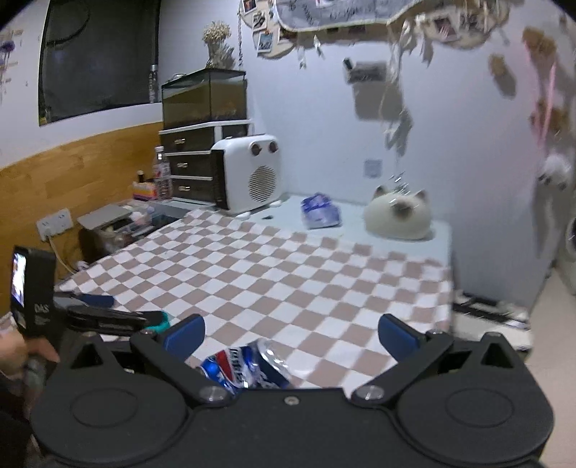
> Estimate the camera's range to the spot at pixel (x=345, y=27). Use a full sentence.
Relative to the camera, the spot at pixel (x=345, y=27) sits at a depth of 61.7cm.
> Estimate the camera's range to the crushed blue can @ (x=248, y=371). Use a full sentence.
Relative to the camera, the crushed blue can @ (x=248, y=371) sits at a depth of 26.0cm.
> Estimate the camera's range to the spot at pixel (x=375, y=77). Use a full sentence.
Relative to the camera, the spot at pixel (x=375, y=77) sits at a depth of 62.7cm.
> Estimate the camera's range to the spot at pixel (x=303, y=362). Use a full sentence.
Relative to the camera, the spot at pixel (x=303, y=362) sits at a depth of 32.0cm.
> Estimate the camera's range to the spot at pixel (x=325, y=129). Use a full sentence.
Relative to the camera, the spot at pixel (x=325, y=129) sits at a depth of 82.4cm.
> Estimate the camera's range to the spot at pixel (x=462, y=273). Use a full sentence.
Relative to the camera, the spot at pixel (x=462, y=273) sits at a depth of 75.2cm.
